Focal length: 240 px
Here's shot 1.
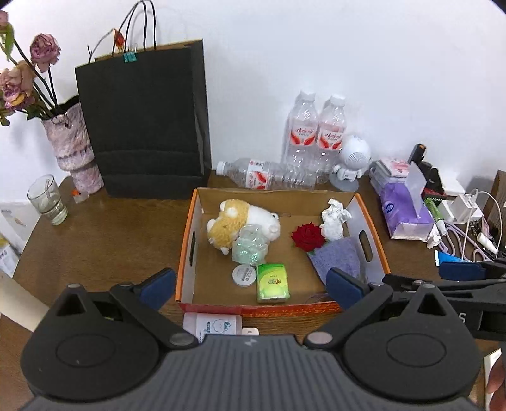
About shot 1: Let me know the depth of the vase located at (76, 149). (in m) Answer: 0.413 meters
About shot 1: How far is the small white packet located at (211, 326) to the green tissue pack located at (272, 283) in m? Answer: 0.122 meters
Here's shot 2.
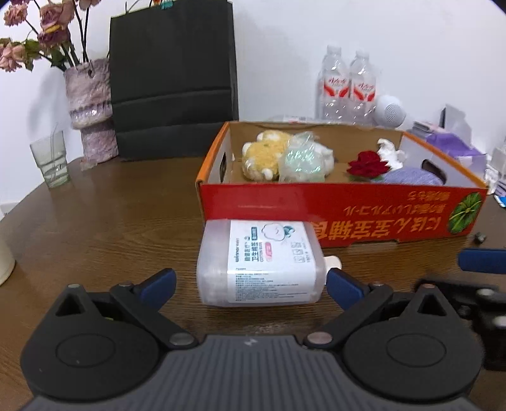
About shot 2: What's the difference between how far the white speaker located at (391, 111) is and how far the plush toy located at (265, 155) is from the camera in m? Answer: 0.125 meters
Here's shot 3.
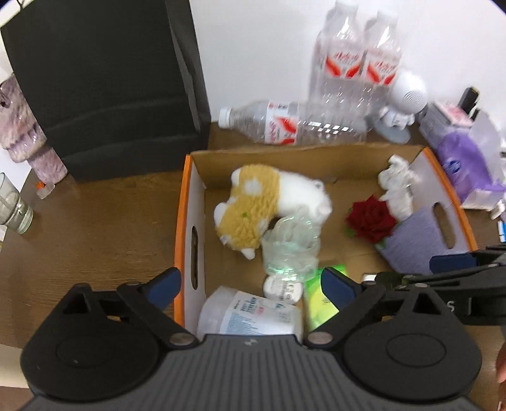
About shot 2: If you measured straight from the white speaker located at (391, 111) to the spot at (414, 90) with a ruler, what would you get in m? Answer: 0.147 meters
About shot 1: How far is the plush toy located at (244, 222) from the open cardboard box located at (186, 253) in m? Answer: 0.121 meters
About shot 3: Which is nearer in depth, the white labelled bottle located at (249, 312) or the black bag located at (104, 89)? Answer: the white labelled bottle
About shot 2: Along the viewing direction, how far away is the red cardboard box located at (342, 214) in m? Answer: 0.190 meters
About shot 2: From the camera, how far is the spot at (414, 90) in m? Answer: 0.445 meters
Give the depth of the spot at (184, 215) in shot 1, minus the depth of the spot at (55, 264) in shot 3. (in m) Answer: 0.225 meters
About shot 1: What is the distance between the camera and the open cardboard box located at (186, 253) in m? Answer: 0.354 meters
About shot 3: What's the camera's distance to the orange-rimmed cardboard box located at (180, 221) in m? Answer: 0.218 meters
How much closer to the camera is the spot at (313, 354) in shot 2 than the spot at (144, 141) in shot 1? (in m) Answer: 0.368 meters
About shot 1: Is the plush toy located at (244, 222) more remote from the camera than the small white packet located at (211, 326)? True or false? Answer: true
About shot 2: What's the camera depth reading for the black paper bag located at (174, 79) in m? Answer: 0.368 meters
